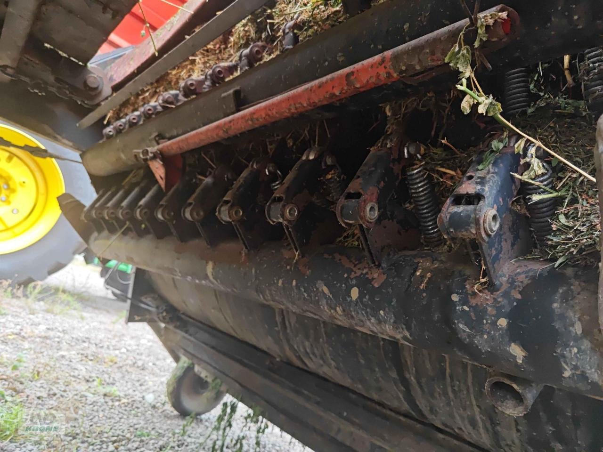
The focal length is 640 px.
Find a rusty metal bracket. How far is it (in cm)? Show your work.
Position in the image: (488, 213)
Edges: (484, 153), (494, 286)
Span in the image = √((494 − 484)² + (286 − 153)²) = 133 px
True span ≈ 22.4 cm
Distance = focal length × true span / span in the image = 640 × 22.4 / 133 = 107.8 cm
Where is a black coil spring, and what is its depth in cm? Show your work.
Position in the image: (540, 206)
Edges: (541, 245), (542, 164)
Span in the image = √((542 − 541)² + (245 − 164)²) = 81 px
True span ≈ 14.1 cm
Distance = focal length × true span / span in the image = 640 × 14.1 / 81 = 111.4 cm
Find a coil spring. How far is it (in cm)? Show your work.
Position in the image: (424, 204)
Edges: (415, 167), (435, 244)
Span in the image = √((435 − 415)² + (244 − 167)²) = 80 px
True span ≈ 16.1 cm
Distance = focal length × true span / span in the image = 640 × 16.1 / 80 = 128.8 cm
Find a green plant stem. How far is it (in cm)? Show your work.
Position in the image: (527, 137)
Edges: (456, 86), (595, 181)
Span in the image = √((595 − 456)² + (181 − 86)²) = 168 px
True span ≈ 26.8 cm
Distance = focal length × true span / span in the image = 640 × 26.8 / 168 = 102.1 cm
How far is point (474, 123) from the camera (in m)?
1.29
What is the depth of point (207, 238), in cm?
190.8
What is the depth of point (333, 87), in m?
1.20
